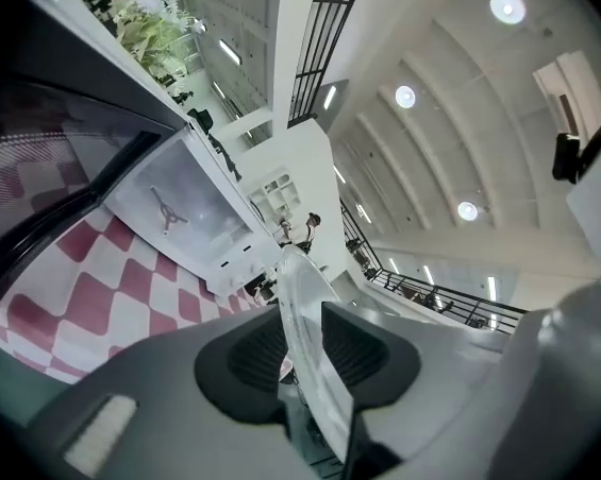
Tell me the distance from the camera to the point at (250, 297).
0.67 metres

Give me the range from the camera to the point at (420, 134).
3.49 metres

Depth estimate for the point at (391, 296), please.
3.95 metres

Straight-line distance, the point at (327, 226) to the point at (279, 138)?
2.54 metres

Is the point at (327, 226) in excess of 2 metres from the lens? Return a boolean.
True

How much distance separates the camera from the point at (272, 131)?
3.40 metres

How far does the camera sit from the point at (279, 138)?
3.58 metres

